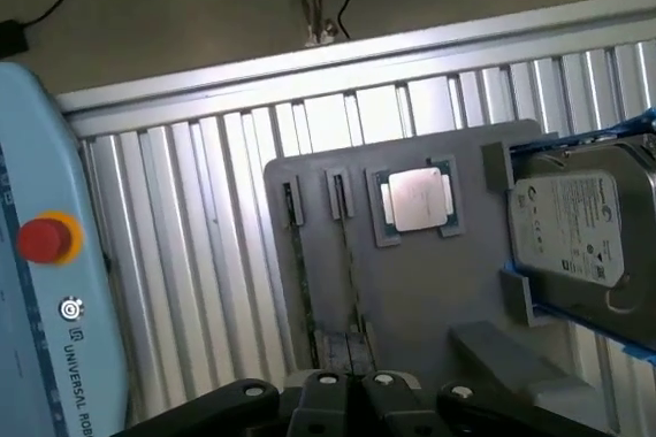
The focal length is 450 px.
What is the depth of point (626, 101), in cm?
34.1
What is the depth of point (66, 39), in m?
1.194
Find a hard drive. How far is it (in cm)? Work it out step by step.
Location: (593, 232)
Opposite edges: (591, 138), (596, 328)
Size in pixels = √((596 - 591)² + (328 - 138)²) = 190 px
Physical size ≈ 10.4 cm
Distance from the camera = focal length × physical size / size in pixels = 450 × 10.4 / 190 = 24.6 cm
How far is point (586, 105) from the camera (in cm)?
34.1
